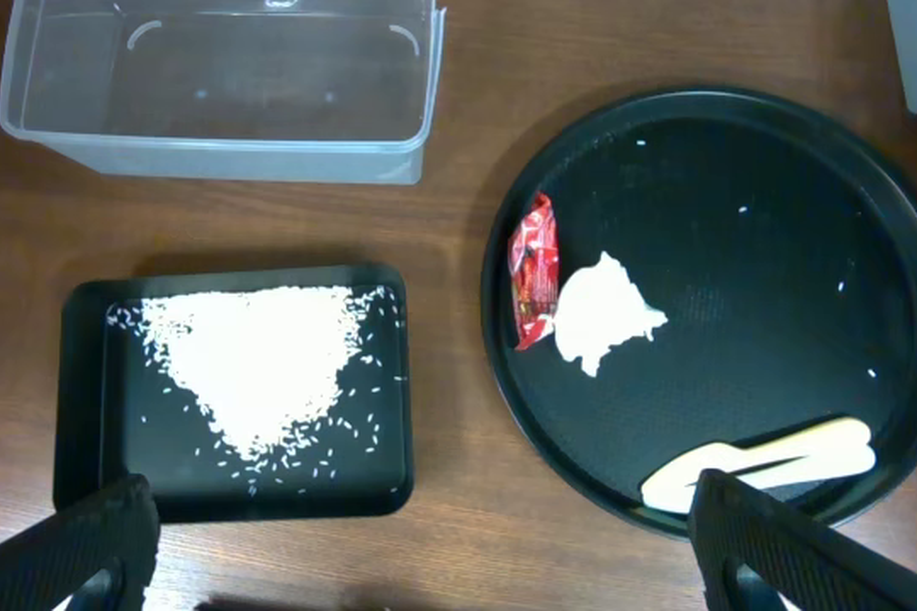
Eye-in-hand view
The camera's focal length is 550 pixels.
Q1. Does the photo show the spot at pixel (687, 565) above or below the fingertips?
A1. below

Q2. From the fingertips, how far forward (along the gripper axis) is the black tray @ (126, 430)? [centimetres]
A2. approximately 28.2 cm

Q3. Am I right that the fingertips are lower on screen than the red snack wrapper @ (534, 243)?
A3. yes

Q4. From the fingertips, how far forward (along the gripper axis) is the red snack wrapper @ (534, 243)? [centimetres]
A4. approximately 32.9 cm

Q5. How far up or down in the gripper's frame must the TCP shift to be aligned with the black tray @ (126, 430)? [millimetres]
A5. 213 mm down

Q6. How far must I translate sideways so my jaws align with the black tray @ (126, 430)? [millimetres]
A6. 244 mm to the left

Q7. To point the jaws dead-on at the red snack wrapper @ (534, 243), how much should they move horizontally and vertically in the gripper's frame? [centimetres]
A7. 8.1 cm to the right / 7.0 cm down

